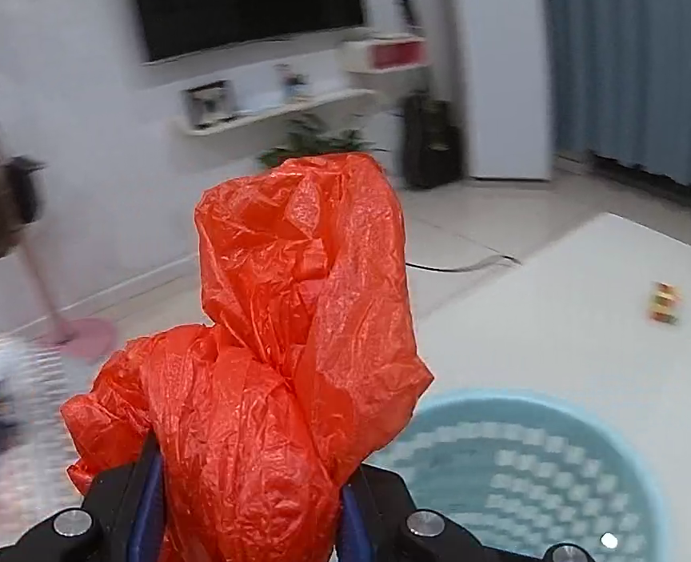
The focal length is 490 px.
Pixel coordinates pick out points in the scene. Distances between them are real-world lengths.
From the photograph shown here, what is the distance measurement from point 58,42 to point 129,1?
0.307m

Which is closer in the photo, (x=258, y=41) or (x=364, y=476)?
(x=364, y=476)

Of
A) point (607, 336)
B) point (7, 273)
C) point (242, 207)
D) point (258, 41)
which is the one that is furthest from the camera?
point (258, 41)

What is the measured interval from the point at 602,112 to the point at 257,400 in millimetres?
2752

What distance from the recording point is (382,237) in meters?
0.119

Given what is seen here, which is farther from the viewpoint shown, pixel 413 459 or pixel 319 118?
pixel 319 118

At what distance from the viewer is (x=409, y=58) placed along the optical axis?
2.181m

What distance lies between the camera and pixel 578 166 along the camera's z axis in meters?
2.588

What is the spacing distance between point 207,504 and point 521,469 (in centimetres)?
39.0

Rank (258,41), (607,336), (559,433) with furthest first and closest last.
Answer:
(258,41) > (607,336) > (559,433)

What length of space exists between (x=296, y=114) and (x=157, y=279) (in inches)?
36.41

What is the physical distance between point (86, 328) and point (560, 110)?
2.612 m

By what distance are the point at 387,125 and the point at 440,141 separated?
12.30 inches

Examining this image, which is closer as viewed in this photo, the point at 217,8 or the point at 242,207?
the point at 242,207

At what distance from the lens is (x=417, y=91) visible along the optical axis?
2415 mm

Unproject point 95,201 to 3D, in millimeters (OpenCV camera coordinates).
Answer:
(-931, -316, 1677)

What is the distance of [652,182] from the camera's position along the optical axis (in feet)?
7.628

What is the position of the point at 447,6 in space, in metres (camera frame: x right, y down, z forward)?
(0.621, -1.495, 2.382)

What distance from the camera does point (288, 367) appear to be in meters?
0.106

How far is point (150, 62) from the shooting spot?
1.583m

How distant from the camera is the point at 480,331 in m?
0.863

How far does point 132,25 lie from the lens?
1.526 meters

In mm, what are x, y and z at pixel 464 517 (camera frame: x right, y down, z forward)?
(128, 232, 446)
